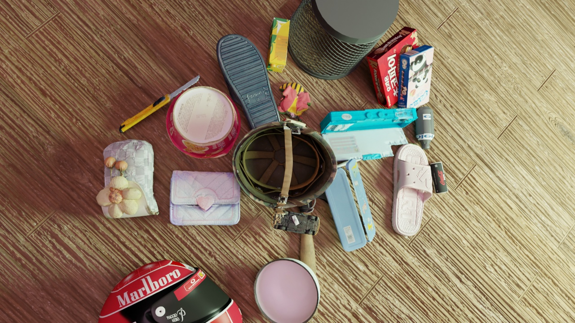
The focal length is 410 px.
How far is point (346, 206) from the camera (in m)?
0.97
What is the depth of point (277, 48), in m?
1.00
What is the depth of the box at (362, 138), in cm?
102.3
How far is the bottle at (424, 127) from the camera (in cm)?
108.3
